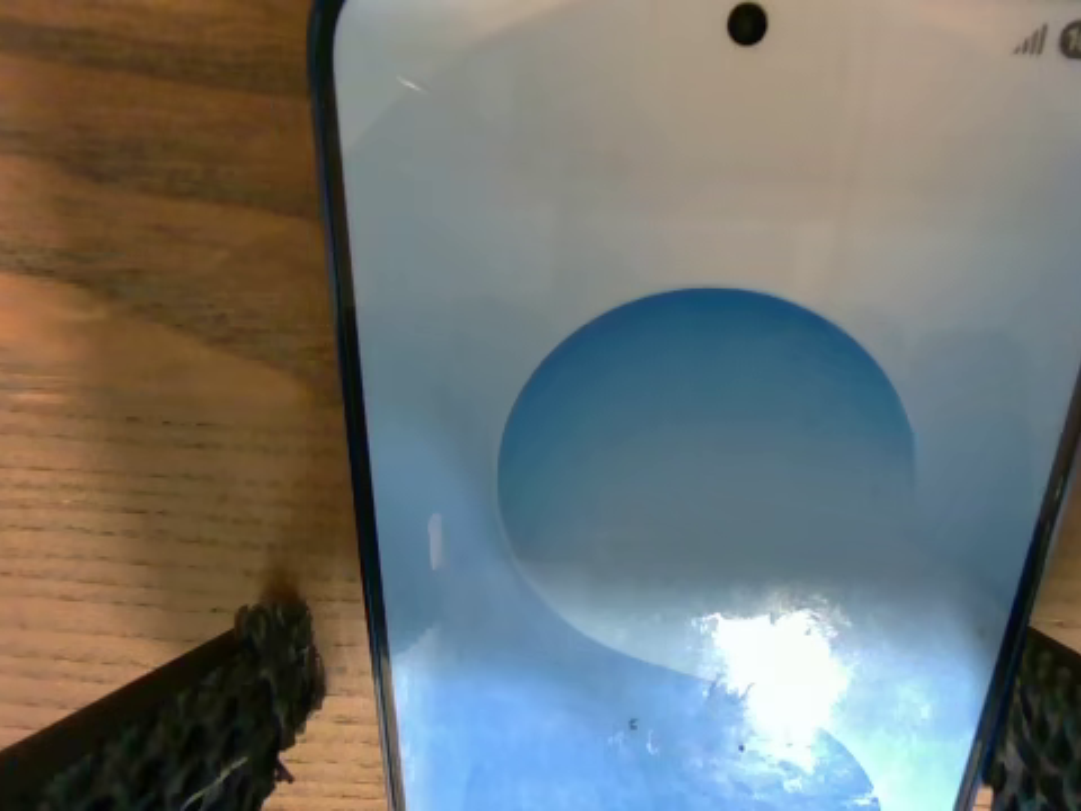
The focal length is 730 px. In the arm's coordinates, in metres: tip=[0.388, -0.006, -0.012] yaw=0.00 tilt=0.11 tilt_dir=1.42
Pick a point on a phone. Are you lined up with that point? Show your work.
Phone: at (733, 228)
Spot straight below the gripper: (628, 665)
Offset right in the image ≈ 0.009 m
Offset up in the image ≈ 0.057 m
Image right, in the arm's axes = (cos(yaw), sin(yaw)) = (cos(0.00), sin(0.00)) = (1.000, 0.000)
Image up, in the arm's axes = (-sin(yaw), cos(yaw)) = (0.000, 1.000)
Move = offset right × image right + offset up × image up = 0.009 × (1.000, 0.000) + 0.057 × (0.000, 1.000) = (0.009, 0.057) m
Target = tip + move = (0.388, -0.006) + (0.009, 0.057) = (0.397, 0.051) m
Length of the move = √(0.009² + 0.057²) = 0.058 m
Lined up (within 0.02 m)? 0.058 ≥ 0.02, so no
